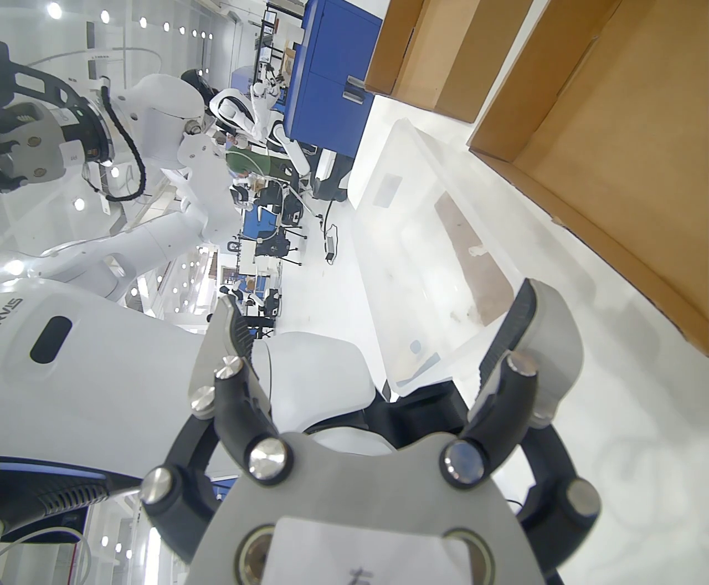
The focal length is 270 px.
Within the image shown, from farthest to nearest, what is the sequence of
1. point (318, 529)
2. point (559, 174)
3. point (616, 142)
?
point (559, 174), point (616, 142), point (318, 529)

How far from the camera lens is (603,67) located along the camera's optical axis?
216 millimetres

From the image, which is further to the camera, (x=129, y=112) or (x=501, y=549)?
(x=129, y=112)

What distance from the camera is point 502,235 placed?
30.5cm

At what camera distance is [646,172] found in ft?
0.621

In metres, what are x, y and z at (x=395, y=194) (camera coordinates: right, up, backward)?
(0.051, 0.137, -0.423)

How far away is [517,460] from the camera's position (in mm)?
261

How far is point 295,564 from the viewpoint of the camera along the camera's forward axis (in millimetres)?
42

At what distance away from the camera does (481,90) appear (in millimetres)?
329

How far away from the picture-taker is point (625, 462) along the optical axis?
7.31 inches

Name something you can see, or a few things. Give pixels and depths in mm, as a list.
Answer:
- tray (388,220): 453 mm

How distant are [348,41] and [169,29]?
20.407 ft

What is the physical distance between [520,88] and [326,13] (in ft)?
4.378

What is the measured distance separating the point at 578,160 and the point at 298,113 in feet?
4.391

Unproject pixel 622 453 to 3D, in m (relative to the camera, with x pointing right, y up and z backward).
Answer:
(0.195, -0.132, -0.189)

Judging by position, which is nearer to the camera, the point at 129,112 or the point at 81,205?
the point at 129,112

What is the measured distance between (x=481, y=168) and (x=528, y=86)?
10.6 cm

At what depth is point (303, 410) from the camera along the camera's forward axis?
0.410 metres
